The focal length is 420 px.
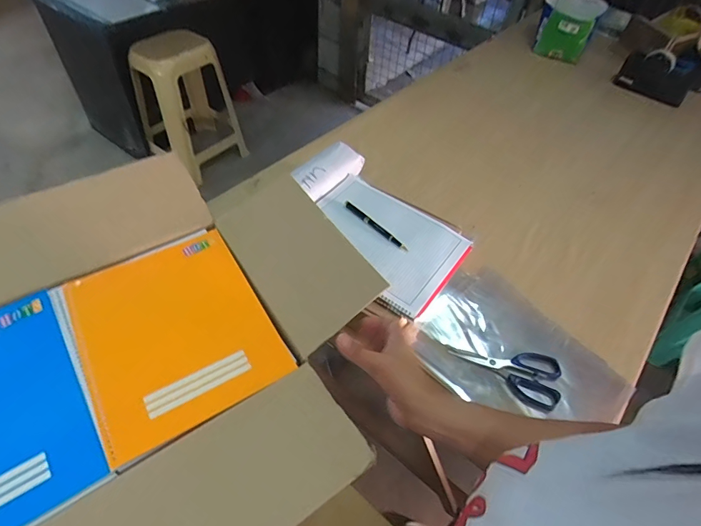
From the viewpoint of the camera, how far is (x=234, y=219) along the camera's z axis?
635 millimetres

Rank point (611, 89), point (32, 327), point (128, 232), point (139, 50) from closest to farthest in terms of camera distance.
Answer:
point (32, 327) < point (128, 232) < point (611, 89) < point (139, 50)

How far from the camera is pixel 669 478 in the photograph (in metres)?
0.207

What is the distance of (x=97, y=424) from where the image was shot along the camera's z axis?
435 mm

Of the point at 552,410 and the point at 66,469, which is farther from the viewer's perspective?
the point at 552,410

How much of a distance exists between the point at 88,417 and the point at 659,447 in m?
0.499

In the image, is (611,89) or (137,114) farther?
(137,114)

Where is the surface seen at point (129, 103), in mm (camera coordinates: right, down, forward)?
(-1243, -895, 2337)

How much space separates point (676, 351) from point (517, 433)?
2148 millimetres

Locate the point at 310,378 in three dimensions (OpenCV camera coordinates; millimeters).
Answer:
(-46, 133, 478)

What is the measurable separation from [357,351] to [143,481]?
0.251 meters

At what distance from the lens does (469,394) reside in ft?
2.238

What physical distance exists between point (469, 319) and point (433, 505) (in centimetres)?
96.3

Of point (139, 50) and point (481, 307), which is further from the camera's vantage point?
point (139, 50)

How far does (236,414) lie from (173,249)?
264 millimetres

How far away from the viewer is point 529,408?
0.679m

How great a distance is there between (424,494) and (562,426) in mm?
1158

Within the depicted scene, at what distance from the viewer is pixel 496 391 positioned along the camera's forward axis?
0.689m

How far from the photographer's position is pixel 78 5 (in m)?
2.002

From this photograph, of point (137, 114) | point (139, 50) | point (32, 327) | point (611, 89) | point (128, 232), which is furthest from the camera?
point (137, 114)

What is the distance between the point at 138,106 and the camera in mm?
2406

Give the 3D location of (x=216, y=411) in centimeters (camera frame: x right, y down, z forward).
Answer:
(-15.0, 16.6, 46.4)

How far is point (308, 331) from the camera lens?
51.4cm
